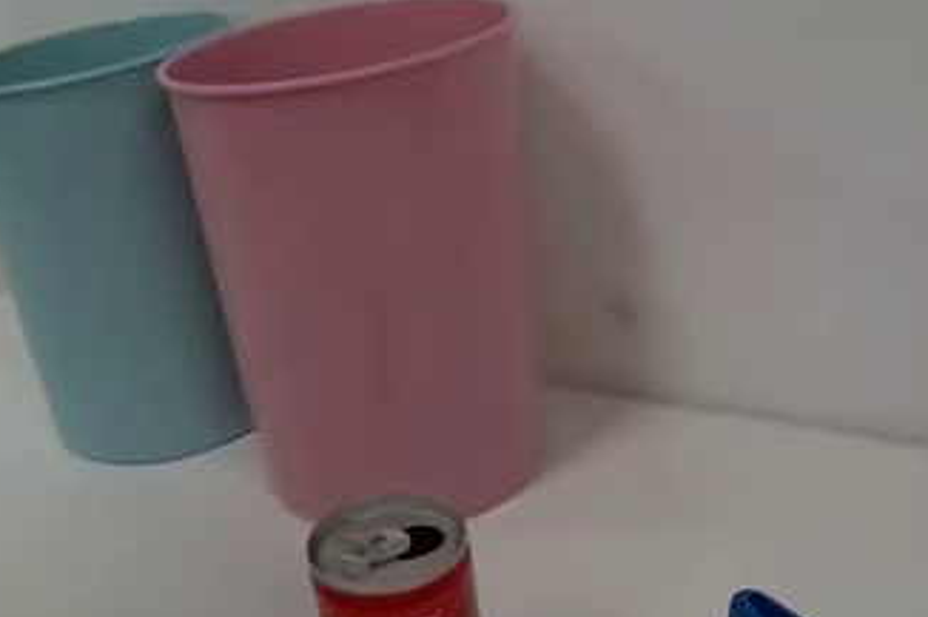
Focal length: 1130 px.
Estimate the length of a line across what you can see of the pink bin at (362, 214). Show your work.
True span ~ 14.1 cm
Opposite edges: (217, 271), (524, 249)
Span in pixels = sqrt((524 - 217)**2 + (271 - 249)**2) = 308 px
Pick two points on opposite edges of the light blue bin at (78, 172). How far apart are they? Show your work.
True span ~ 26.2 cm
Opposite edges: (80, 29), (108, 460)
Span in pixels = sqrt((108 - 80)**2 + (460 - 29)**2) = 432 px
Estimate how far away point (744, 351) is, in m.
0.56
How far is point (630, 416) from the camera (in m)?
0.59
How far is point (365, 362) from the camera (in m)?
0.50
